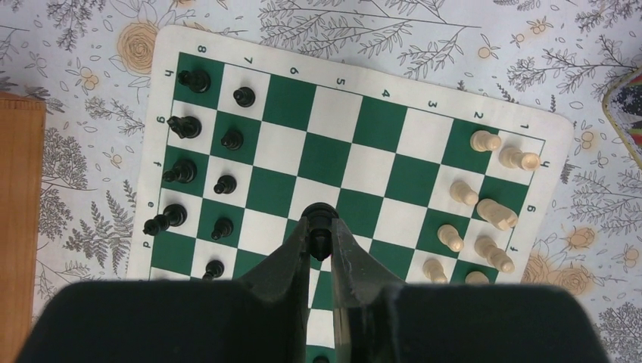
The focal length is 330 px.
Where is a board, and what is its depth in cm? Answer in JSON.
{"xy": [357, 132], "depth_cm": 25.9}
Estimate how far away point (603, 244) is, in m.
0.269
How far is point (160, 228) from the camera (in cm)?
24.5
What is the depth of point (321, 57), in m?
0.252
